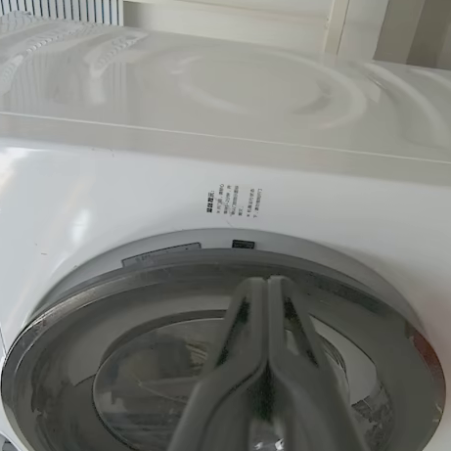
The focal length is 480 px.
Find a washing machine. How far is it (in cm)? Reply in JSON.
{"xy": [93, 169], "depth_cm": 39.7}
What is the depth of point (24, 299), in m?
0.48
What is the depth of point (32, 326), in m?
0.43
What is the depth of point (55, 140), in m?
0.40
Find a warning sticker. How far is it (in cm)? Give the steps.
Location: (233, 202)
Edges: (207, 198), (260, 202)
Size in the image = sqrt((260 - 207)^2 + (202 - 198)^2) = 53 px
True size ≈ 4.5 cm
Distance = focal length * true size / size in the image = 480 * 4.5 / 53 = 40.8 cm
